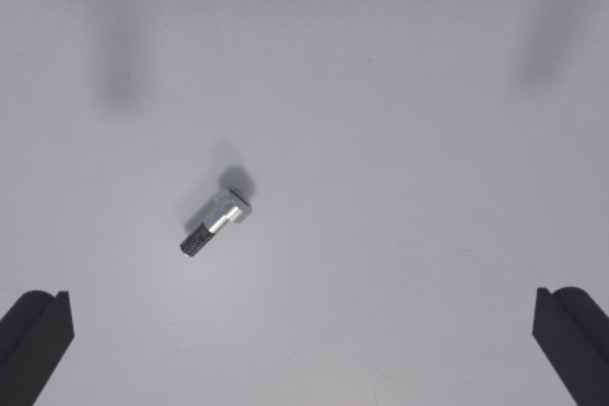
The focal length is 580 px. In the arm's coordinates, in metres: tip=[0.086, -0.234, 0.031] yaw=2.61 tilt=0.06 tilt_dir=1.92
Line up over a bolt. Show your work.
Bolt: pixel (217, 218)
Spot straight below the gripper: (292, 199)
Offset right in the image ≈ -0.023 m
Offset up in the image ≈ -0.002 m
Image right, in the arm's axes = (cos(yaw), sin(yaw)) = (cos(2.61), sin(2.61)) = (-0.862, 0.507)
Image up, in the arm's axes = (-sin(yaw), cos(yaw)) = (-0.507, -0.862)
Move = offset right × image right + offset up × image up = -0.023 × (-0.862, 0.507) + (-0.002) × (-0.507, -0.862) = (0.021, -0.010) m
New position = tip + move = (0.086, -0.234) + (0.021, -0.010) = (0.107, -0.244) m
Distance to move = √(0.021² + (-0.010)²) = 0.023 m
Lined up to begin with (within 0.02 m)? 0.023 ≥ 0.02, so no
